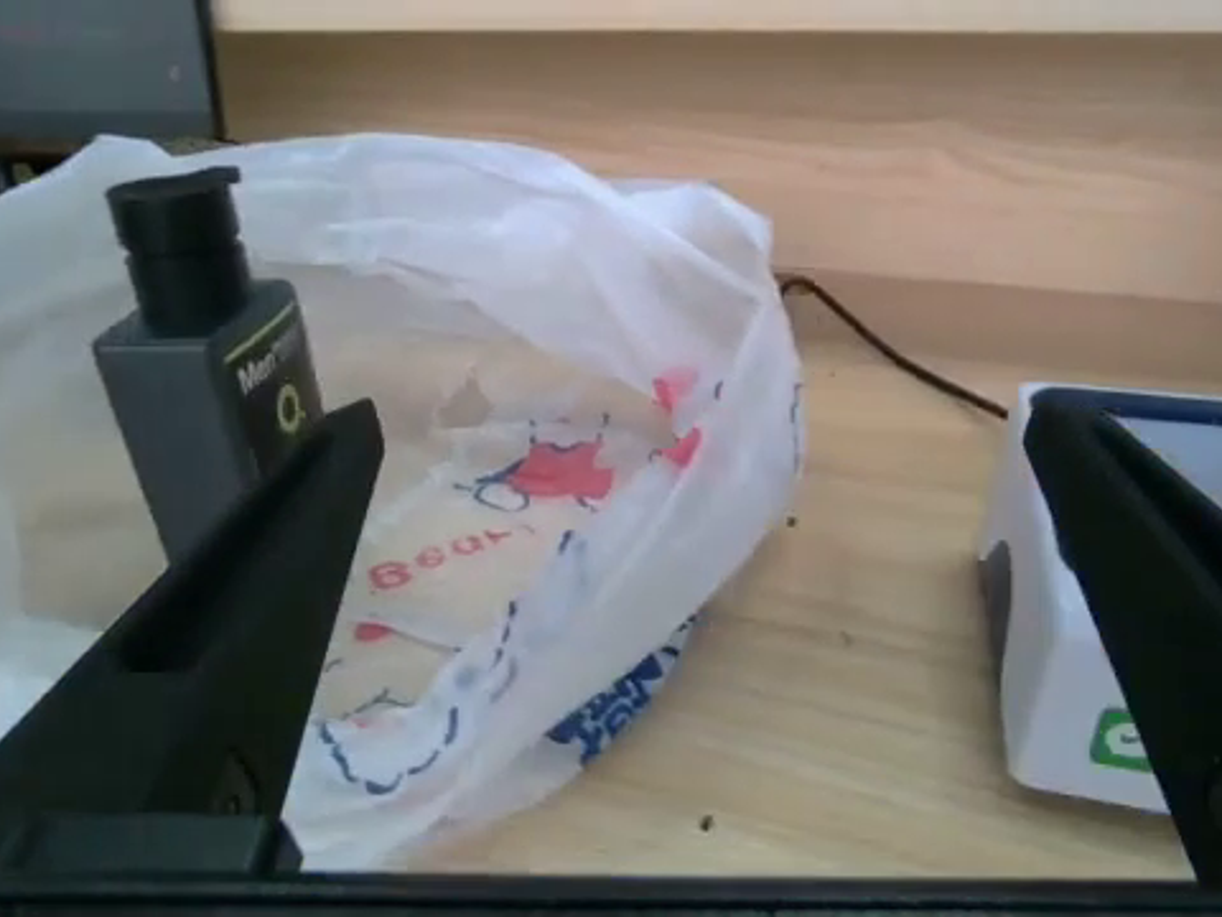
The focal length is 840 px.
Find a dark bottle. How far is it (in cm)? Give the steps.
Position in the image: (207, 355)
Opposite edges: (105, 386), (300, 321)
Span in the image = sqrt((300 - 105)**2 + (386 - 321)**2) = 206 px
Real span ~ 6.0 cm
Depth = focal length * real span / span in the image = 840 * 6.0 / 206 = 24.5 cm
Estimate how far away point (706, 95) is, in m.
0.550
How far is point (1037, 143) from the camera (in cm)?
51.3
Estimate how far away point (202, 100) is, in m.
0.525
